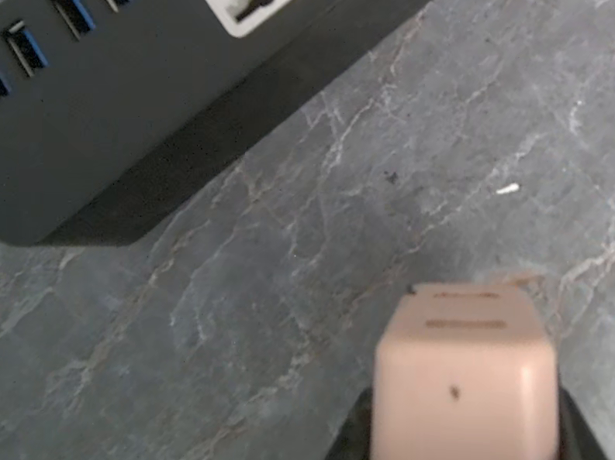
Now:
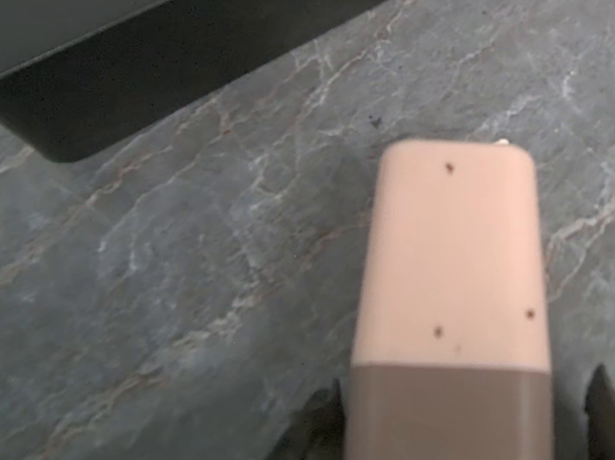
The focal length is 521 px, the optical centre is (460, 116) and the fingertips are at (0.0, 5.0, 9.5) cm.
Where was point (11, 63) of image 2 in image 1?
[52, 223]
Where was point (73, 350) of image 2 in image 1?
[171, 410]
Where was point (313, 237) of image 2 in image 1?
[349, 297]
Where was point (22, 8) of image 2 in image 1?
[46, 158]
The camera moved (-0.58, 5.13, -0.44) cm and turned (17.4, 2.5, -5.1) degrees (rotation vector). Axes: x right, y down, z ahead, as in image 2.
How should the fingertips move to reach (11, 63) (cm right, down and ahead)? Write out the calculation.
Same point in image 1: (52, 223)
Lens distortion: small
With the camera's turn undone = (52, 223) rotated by (-17.4, -2.5, 5.1) degrees = (-51, 367)
Shift in y = 367 − 63 = 304 px
Pixels from centre = 367 − 116 = 251 px
Depth = (focal length × move down − pixels from centre × move ahead) ÷ shift = (521 × 5.13 − 251 × (-0.44)) ÷ 304 = (2672.73 − (-110.44)) ÷ 304 = 2783.17 ÷ 304 = 9.2 cm
Right of the camera = (x − centre x) × depth ÷ focal length = (11 − 460) × 9.2 ÷ 521 = -7.9 cm
Down from the camera = (y − centre y) × depth ÷ focal length = (63 − 116) × 9.2 ÷ 521 = -0.9 cm
From the fingertips = (right, down, depth) − fingertips = (-7.9, -0.9, 9.2) − (0.0, 5.0, 9.5) = (-7.9, -5.9, -0.3) cm
Between the fingers? no
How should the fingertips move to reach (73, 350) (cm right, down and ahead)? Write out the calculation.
Same point in image 1: (171, 410)
Lens distortion: small
With the camera's turn undone = (171, 410) rotated by (-17.4, -2.5, 5.1) degrees = (16, 646)
Shift in y = 646 − 350 = 296 px
Pixels from centre = 646 − 116 = 530 px
Depth = (focal length × move down − pixels from centre × move ahead) ÷ shift = (521 × 5.13 − 530 × (-0.44)) ÷ 296 = (2672.73 − (-233.2)) ÷ 296 = 2905.93 ÷ 296 = 9.8 cm
Right of the camera ≈ -7.3 cm
Down from the camera ≈ 4.1 cm
From the fingertips = (right, down, depth) − fingertips = (-7.3, 4.1, 9.8) − (0.0, 5.0, 9.5) = (-7.3, -0.9, 0.3) cm
Between the fingers? no
